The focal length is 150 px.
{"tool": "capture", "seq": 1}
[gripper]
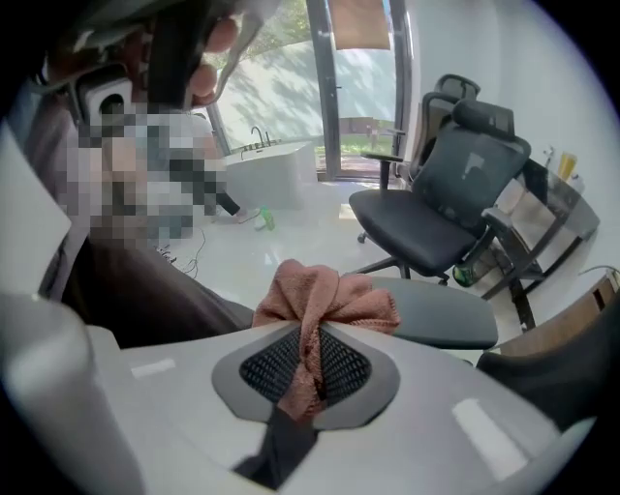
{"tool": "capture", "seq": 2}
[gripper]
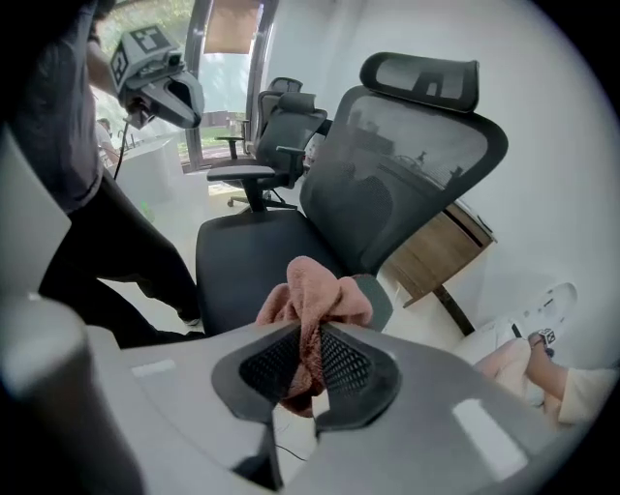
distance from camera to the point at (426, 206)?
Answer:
It's about 259 mm away.
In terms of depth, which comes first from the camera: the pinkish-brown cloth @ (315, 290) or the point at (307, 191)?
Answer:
It looks like the pinkish-brown cloth @ (315, 290) is nearer.
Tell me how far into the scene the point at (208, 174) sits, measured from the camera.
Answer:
400 mm.
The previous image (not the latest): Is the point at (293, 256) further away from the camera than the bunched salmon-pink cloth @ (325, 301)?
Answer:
yes
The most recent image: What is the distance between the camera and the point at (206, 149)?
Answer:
The depth is 1586 mm.
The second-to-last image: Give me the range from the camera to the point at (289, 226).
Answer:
It's 1285 mm away.
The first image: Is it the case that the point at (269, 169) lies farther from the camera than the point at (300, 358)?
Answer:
yes
